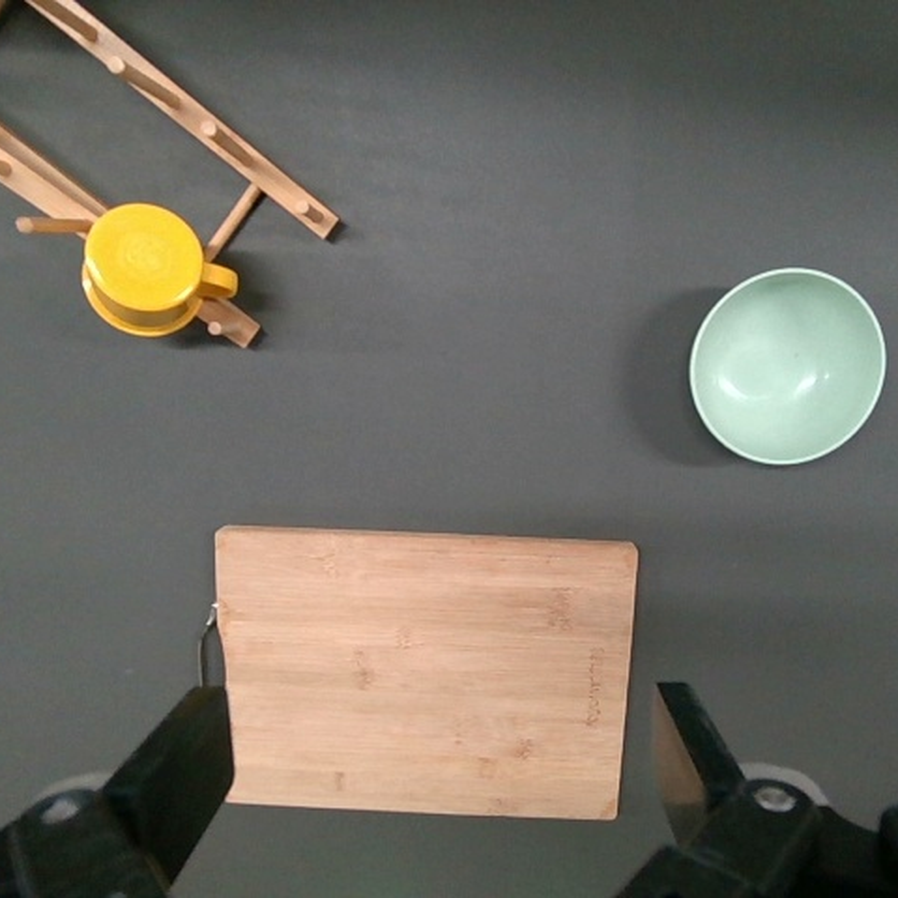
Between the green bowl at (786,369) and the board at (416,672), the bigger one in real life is the board.
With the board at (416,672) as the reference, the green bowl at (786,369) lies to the right in the picture.
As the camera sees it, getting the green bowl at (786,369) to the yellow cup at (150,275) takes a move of 16.8 inches left, 1.8 inches up and 3.8 inches back.
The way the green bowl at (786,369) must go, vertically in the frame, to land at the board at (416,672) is down.
